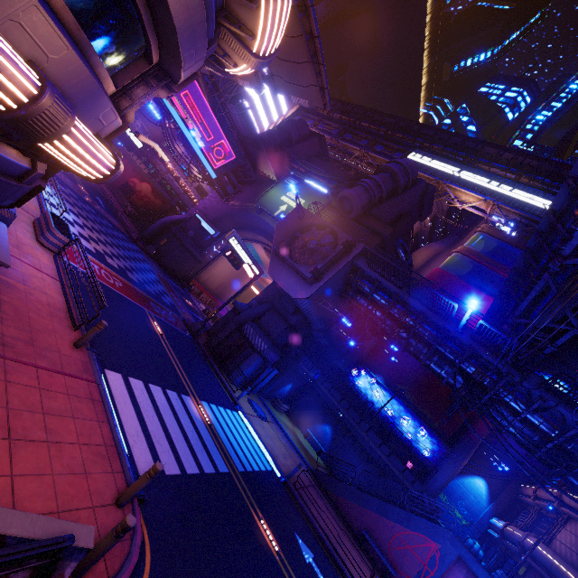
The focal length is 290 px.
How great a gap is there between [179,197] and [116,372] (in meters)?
51.8

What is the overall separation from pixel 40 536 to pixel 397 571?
68.8 feet

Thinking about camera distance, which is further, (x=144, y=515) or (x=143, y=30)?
(x=144, y=515)

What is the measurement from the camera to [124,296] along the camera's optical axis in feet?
52.8

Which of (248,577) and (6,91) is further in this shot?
(248,577)

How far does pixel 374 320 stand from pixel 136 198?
156 ft

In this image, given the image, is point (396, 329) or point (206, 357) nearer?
point (396, 329)

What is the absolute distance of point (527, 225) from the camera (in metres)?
39.3

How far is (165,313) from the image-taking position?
2052 cm

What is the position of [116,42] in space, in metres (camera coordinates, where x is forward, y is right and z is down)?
(5.40, -3.22, -4.60)

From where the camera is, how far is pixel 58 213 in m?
17.2

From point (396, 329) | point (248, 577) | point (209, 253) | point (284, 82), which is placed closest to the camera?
point (248, 577)

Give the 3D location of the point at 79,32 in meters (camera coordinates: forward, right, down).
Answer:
(4.63, -3.35, -4.10)

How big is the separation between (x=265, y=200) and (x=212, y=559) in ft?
100

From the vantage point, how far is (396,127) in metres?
51.4

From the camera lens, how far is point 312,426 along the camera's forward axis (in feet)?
92.1

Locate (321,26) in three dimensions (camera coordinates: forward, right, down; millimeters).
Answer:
(71750, 7960, -65136)

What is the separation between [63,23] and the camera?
173 inches

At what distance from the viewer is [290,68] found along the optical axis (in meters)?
12.3

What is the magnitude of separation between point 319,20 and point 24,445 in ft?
319

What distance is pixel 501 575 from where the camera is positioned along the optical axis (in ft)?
53.0

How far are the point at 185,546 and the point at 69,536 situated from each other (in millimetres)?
4564

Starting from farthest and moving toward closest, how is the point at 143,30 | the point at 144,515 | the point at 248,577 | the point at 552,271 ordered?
the point at 552,271 > the point at 248,577 > the point at 144,515 > the point at 143,30
